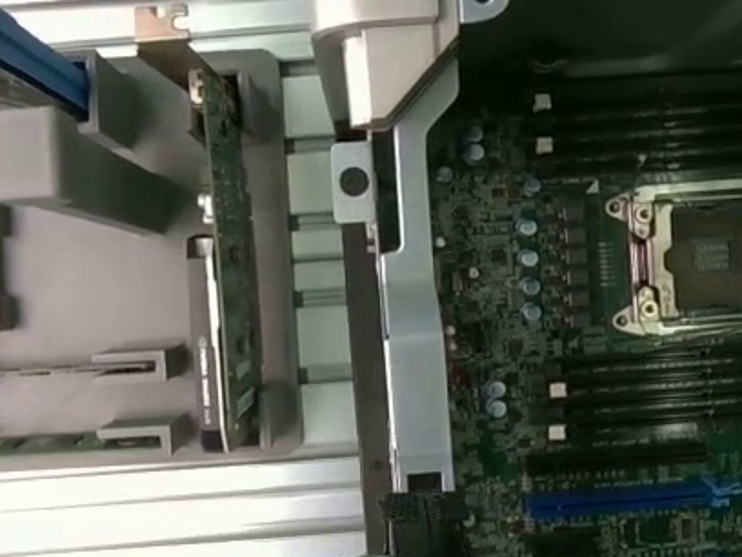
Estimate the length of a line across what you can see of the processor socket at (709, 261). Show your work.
Real size: about 7.5 cm
Opposite edges: (706, 180), (713, 331)
Apparent size = sqrt((713 - 706)^2 + (331 - 180)^2) = 151 px
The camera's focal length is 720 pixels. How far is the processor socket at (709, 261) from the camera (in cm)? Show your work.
Depth = focal length * real size / apparent size = 720 * 7.5 / 151 = 35.8 cm
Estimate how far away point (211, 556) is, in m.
0.374
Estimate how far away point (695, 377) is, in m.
0.354
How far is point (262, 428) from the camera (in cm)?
33.0
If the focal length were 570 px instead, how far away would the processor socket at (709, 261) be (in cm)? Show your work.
Depth = focal length * real size / apparent size = 570 * 7.5 / 151 = 28.3 cm
